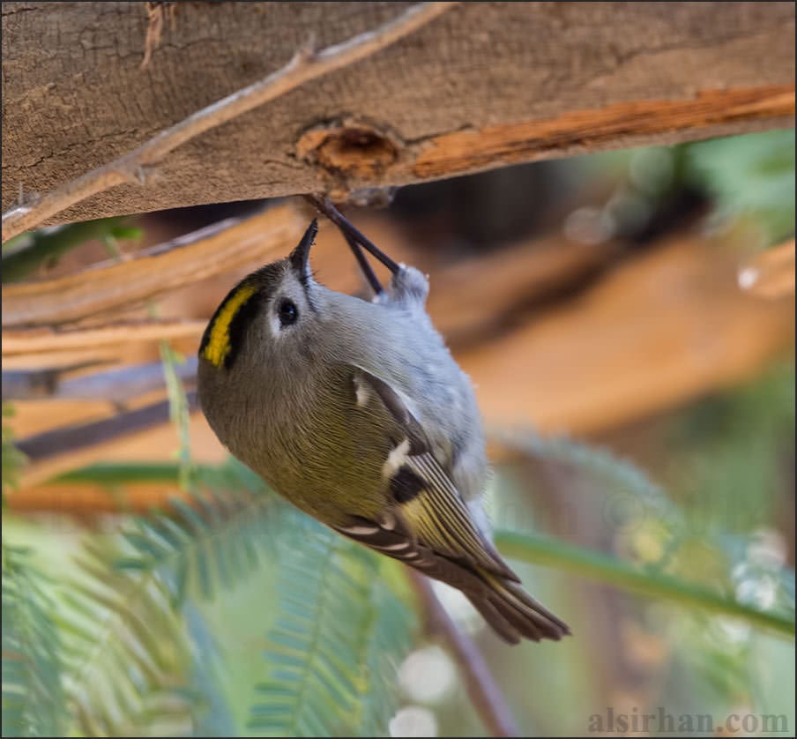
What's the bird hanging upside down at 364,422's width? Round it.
around 4 cm
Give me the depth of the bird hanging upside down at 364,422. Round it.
around 26 cm
